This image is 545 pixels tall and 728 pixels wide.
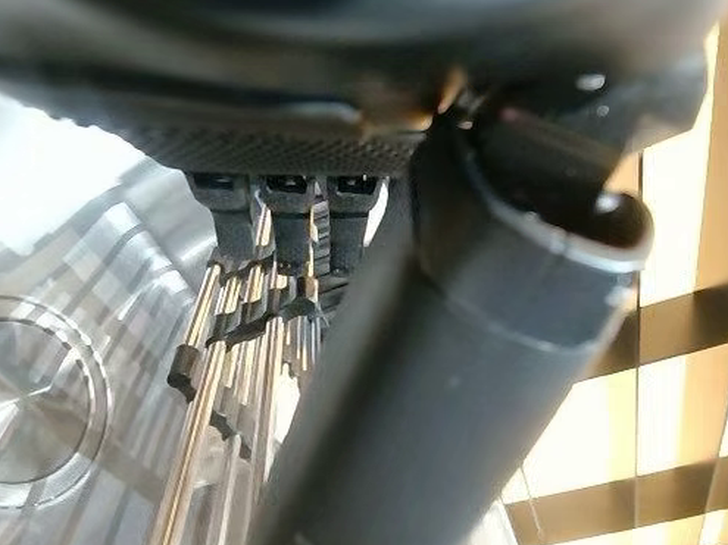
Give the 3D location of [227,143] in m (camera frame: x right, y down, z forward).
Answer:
(-0.021, -0.019, 0.069)

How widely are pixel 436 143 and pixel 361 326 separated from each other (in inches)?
0.99

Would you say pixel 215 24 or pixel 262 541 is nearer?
pixel 215 24

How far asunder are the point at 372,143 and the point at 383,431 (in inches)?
1.64

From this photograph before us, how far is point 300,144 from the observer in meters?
0.071

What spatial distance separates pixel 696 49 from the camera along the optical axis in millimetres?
50

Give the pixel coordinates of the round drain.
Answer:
(2, 400)

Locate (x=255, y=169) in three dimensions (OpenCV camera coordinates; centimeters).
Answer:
(-2.0, -1.9, 8.5)

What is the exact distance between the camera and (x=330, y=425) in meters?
0.063

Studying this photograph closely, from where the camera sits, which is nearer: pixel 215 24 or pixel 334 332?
pixel 215 24

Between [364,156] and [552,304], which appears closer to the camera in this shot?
[552,304]

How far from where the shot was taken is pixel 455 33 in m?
0.047

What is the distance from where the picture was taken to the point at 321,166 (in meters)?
0.085

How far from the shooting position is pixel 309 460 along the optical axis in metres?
0.066

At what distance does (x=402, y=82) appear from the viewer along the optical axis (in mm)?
53

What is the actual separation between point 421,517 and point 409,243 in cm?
3.9

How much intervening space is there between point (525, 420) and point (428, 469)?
14 mm

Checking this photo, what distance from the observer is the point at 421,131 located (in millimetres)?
62
